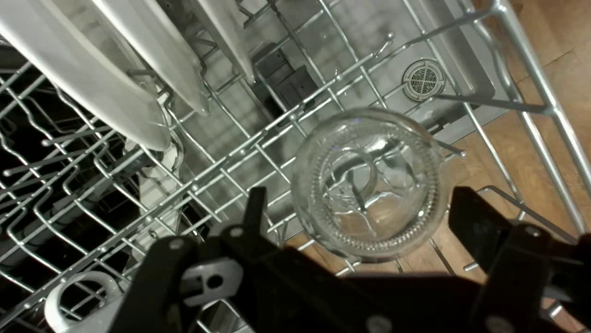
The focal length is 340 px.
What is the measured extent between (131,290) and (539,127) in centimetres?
100.8

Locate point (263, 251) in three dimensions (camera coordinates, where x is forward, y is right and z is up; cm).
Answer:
(10.3, -1.0, -2.6)

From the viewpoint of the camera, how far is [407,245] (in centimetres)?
14.9

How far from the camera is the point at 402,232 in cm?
15.0

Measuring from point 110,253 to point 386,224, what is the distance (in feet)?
1.026

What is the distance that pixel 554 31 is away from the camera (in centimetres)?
79.8

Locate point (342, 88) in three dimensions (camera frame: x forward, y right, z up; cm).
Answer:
(29.2, 3.8, 6.8)

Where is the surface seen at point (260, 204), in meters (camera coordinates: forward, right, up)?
(0.138, -0.015, -0.015)

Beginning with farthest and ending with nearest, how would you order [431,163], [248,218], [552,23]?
[552,23], [431,163], [248,218]

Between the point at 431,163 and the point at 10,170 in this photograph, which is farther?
the point at 10,170

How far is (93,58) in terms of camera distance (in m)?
0.171

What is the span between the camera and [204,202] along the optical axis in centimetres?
32.5

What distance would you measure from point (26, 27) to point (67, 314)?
0.357 meters

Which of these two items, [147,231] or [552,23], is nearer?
[147,231]

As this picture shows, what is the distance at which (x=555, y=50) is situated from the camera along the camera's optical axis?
2.654 feet

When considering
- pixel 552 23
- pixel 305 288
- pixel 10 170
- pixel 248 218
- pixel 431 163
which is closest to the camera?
pixel 305 288

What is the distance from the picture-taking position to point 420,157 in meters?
0.150

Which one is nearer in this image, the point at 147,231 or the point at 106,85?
the point at 106,85

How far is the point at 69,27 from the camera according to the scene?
162 mm

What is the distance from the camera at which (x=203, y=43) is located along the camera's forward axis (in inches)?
12.34

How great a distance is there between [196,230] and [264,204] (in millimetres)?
242

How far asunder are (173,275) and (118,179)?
0.262 meters

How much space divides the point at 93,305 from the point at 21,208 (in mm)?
131
